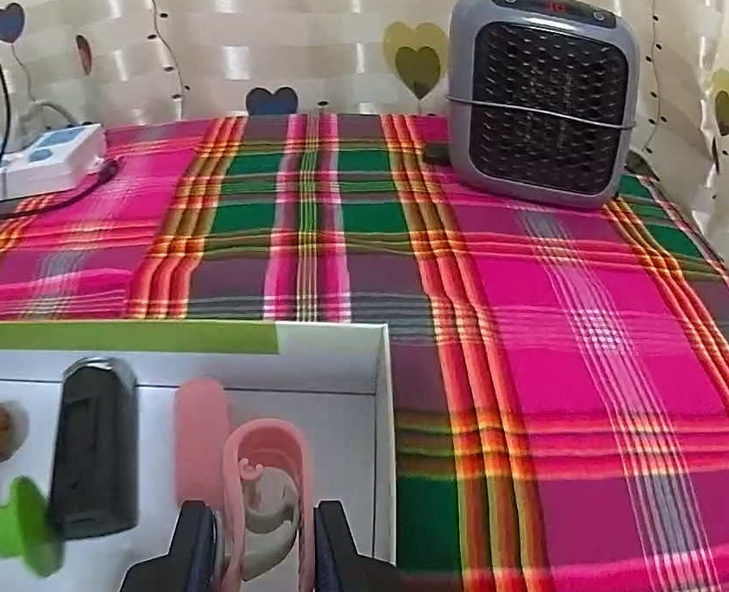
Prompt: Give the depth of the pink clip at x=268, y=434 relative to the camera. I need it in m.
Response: 0.120 m

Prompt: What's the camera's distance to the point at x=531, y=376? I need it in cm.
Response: 21.4 cm

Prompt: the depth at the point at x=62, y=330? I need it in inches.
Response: 7.0 in

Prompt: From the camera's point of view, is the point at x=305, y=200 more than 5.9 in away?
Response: yes

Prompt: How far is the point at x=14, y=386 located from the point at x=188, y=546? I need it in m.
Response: 0.157 m

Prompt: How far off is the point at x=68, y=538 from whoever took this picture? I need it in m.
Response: 0.141 m

